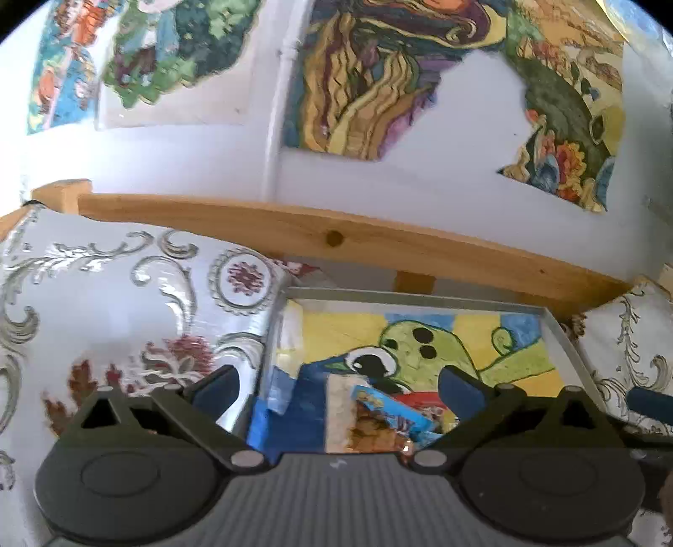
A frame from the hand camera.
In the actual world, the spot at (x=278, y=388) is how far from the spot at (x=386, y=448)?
10.2cm
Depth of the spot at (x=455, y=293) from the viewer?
37.0cm
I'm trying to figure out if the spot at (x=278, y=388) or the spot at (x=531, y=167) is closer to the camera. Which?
The spot at (x=278, y=388)
